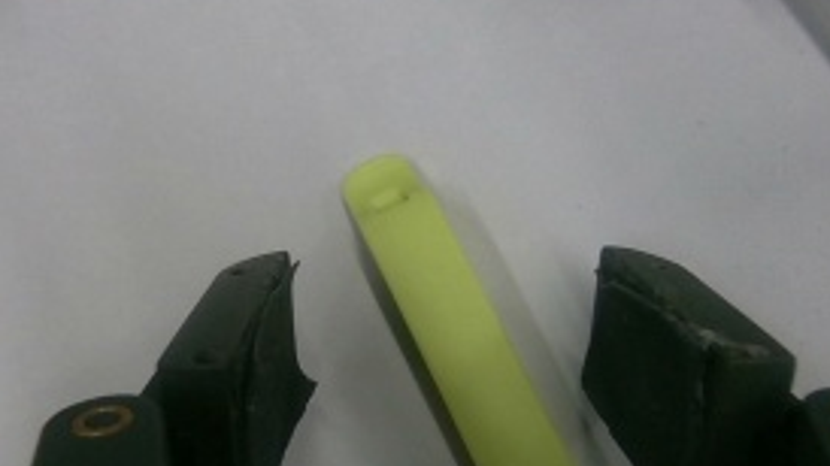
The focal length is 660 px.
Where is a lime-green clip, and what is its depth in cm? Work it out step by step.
Location: (516, 446)
Edge pixels: (426, 361), (500, 325)
Size in the image = sqrt((500 - 426)**2 + (361 - 325)**2) = 82 px
Actual size ~ 1.2 cm
Distance = focal length * actual size / size in the image = 660 * 1.2 / 82 = 9.7 cm
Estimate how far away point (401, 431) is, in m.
0.109
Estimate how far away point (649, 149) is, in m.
0.114
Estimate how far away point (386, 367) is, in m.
0.112
